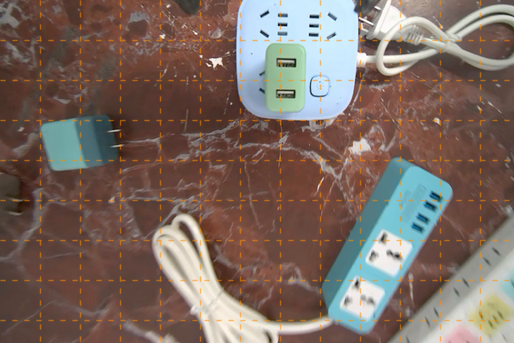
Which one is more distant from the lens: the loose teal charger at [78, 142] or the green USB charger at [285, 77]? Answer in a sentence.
Of the loose teal charger at [78, 142] and the green USB charger at [285, 77], the more remote from the camera is the loose teal charger.
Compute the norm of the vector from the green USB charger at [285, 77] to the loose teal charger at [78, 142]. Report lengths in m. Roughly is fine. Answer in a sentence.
Measured in 3D, the distance from the green USB charger at [285, 77] to the loose teal charger at [78, 142] is 0.19 m.
